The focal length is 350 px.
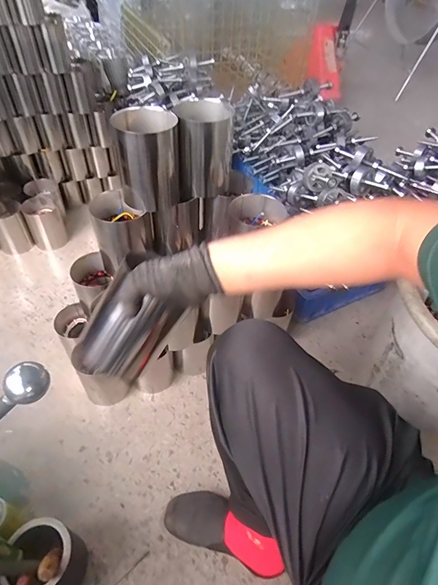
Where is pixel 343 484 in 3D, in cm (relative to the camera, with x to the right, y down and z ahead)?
(14.8, 22.9, 42.4)

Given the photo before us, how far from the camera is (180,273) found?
43.0 cm

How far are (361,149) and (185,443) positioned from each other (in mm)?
910

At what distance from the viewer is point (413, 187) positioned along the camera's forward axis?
1.213 meters

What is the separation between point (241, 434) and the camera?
46.6 centimetres

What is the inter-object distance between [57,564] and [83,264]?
581 mm

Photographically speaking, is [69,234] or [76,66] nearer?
[76,66]

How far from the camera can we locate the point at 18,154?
1.305 m

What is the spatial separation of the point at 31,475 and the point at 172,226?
0.654m

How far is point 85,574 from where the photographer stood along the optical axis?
2.277 feet

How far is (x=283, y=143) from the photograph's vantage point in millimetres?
1295

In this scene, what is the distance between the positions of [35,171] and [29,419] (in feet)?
3.094

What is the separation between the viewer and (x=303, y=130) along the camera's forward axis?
129.8 cm

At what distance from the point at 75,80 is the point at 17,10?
8.74 inches

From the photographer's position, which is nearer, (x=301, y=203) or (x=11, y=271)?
(x=301, y=203)

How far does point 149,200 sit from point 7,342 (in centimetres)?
66.5

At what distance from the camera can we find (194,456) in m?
0.857

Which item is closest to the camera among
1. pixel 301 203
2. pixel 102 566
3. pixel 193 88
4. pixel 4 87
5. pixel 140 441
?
pixel 102 566

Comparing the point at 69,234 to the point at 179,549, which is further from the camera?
the point at 69,234

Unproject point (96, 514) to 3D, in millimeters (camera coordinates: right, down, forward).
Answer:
(-262, 475, 760)

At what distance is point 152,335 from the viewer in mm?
571

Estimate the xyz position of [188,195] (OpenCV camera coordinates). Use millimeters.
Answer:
(-67, -216, 786)

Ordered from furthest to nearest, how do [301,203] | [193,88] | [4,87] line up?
[193,88]
[4,87]
[301,203]
